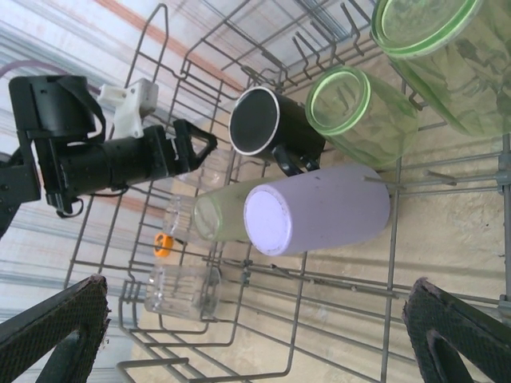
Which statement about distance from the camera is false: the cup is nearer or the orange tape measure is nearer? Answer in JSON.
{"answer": "the orange tape measure is nearer"}
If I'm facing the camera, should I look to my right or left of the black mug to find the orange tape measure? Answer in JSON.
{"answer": "right"}
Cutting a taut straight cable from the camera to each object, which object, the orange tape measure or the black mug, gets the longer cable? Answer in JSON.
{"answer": "the orange tape measure"}
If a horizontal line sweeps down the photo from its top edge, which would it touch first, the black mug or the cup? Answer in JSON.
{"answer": "the black mug"}
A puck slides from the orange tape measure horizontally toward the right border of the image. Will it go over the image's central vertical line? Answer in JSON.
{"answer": "yes"}
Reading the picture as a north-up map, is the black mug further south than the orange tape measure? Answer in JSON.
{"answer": "no"}
